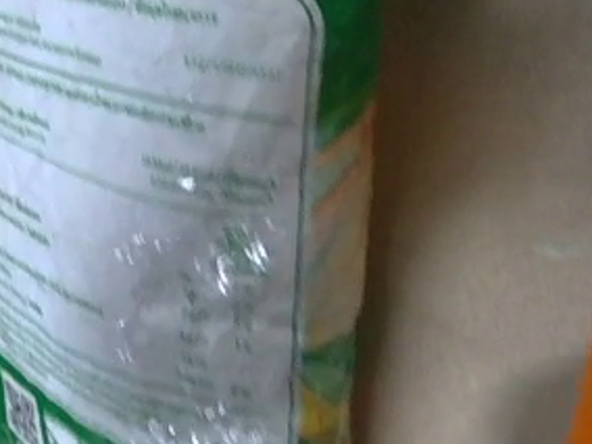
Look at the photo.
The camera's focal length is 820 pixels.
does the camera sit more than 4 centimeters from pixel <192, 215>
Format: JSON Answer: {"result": true}
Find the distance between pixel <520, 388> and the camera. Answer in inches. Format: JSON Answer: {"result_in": 3.8}
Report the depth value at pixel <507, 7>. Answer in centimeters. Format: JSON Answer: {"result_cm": 8.7}
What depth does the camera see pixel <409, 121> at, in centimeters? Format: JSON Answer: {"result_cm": 9.9}
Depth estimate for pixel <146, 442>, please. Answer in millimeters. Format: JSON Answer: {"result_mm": 101}
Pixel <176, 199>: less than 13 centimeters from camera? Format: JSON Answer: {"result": true}
